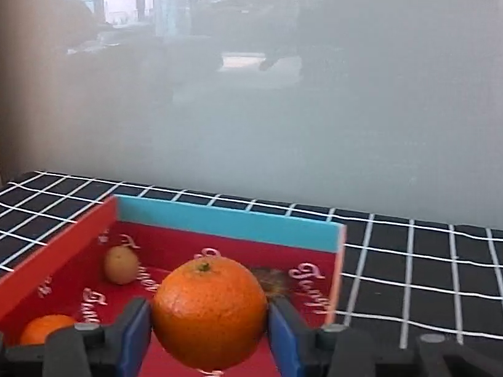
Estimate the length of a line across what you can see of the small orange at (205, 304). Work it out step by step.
Actual size ≈ 3.0 cm
Edge pixels: (184, 264), (236, 363)
Apparent size = √((236 - 184)² + (363 - 264)²) = 112 px
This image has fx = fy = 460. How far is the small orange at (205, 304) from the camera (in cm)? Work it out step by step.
Depth = focal length × actual size / apparent size = 460 × 3.0 / 112 = 12.3 cm
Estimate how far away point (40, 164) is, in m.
0.621
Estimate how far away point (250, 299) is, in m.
0.119
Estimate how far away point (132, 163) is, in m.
0.559
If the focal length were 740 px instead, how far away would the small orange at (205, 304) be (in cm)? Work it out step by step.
Depth = focal length × actual size / apparent size = 740 × 3.0 / 112 = 19.8 cm
